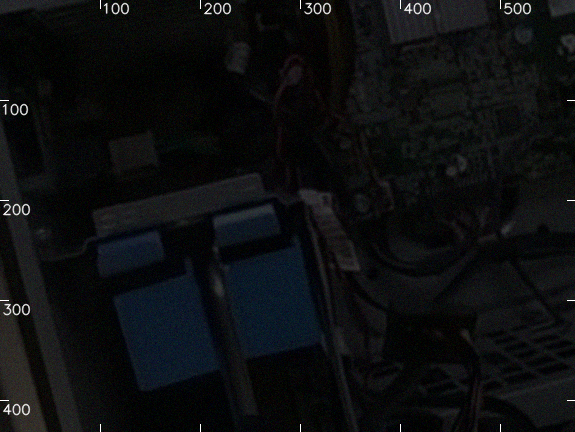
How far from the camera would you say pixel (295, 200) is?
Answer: 21.6 cm.
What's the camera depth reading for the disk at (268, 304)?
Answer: 21.6 cm.
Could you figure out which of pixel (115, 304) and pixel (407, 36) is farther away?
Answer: Pixel (407, 36).
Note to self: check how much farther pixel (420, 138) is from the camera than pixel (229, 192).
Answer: 14.2 cm.
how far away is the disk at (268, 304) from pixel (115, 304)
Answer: 4.0 cm.
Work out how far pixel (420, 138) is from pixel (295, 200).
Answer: 15.2 cm.
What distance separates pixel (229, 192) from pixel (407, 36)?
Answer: 16.6 cm.
